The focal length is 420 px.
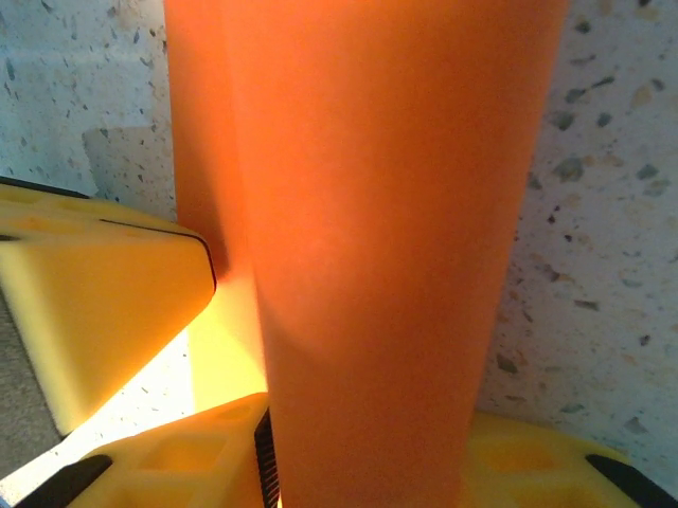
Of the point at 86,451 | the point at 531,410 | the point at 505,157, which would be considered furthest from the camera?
the point at 86,451

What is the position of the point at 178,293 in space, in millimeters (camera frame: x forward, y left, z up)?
(86, 34, -7)

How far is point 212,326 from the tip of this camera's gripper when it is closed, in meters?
0.04

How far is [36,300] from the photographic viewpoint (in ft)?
0.20

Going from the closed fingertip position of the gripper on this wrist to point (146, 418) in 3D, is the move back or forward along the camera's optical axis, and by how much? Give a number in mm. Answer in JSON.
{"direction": "forward", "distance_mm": 53}

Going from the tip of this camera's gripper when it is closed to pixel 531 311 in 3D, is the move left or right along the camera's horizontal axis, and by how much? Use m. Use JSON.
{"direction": "right", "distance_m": 0.030}

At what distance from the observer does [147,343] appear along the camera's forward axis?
0.08 meters

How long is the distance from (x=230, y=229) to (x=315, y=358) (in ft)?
0.15

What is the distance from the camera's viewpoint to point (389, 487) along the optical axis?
0.07 meters

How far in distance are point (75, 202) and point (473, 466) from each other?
0.10m

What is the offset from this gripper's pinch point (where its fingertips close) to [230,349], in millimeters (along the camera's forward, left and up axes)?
(16, 30, 10)

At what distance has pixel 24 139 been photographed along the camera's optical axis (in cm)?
12.1

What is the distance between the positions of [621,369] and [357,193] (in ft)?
0.17

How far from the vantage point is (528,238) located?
65 mm

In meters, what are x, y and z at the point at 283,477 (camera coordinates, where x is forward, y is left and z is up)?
(0.073, 0.010, -0.039)

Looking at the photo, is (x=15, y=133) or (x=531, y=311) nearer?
(x=531, y=311)

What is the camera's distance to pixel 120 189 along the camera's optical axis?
0.356 feet

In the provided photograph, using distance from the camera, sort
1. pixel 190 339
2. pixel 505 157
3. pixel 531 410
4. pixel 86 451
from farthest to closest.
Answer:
pixel 86 451
pixel 190 339
pixel 531 410
pixel 505 157

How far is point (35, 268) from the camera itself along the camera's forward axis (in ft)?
0.20

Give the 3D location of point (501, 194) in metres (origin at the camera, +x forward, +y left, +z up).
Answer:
(0.055, -0.021, 0.008)

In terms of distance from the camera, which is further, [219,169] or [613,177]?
[219,169]

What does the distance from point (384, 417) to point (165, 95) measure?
0.261ft

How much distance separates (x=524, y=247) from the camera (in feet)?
0.21

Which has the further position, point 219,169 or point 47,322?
point 219,169

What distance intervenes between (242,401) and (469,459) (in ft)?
0.15

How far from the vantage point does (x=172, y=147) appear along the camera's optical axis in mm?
94
